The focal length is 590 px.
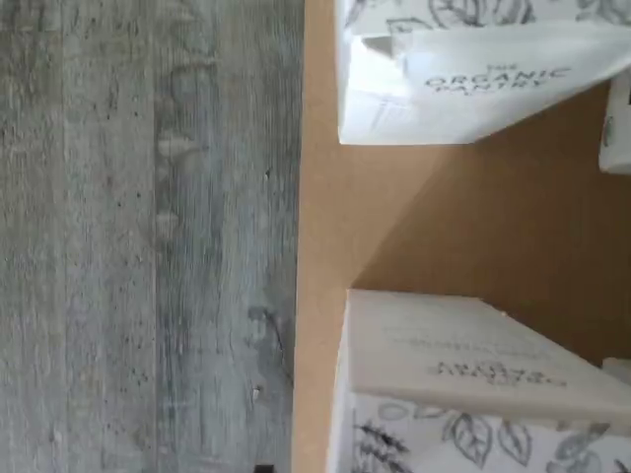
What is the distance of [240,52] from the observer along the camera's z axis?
360 millimetres

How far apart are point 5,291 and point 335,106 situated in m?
0.236

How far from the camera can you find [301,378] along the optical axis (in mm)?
300

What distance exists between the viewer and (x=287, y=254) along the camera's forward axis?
14.49 inches

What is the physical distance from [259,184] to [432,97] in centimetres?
22.6

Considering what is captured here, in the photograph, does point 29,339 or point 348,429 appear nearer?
point 348,429

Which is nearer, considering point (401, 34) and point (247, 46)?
point (401, 34)

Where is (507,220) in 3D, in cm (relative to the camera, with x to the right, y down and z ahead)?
(9.0, -1.3, 29.3)

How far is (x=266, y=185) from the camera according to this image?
36.5cm

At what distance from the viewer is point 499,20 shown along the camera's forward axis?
0.106 metres

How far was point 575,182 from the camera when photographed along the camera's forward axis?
0.290 metres

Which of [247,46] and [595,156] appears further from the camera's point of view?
[247,46]

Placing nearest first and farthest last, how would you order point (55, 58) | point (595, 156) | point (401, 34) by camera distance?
1. point (401, 34)
2. point (595, 156)
3. point (55, 58)

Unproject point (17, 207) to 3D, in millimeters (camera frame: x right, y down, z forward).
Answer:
(-187, -24, 364)

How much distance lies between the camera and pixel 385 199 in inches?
11.59

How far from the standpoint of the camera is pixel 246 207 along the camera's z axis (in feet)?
1.200

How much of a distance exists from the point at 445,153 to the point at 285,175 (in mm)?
111

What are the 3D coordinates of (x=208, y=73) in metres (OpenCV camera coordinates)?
(-0.070, -0.105, 0.360)

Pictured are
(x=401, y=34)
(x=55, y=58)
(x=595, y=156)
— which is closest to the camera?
(x=401, y=34)

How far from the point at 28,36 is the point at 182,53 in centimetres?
9.3

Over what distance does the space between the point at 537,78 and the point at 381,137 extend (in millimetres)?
130

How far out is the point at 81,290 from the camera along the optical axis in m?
0.368

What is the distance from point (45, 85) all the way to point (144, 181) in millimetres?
81
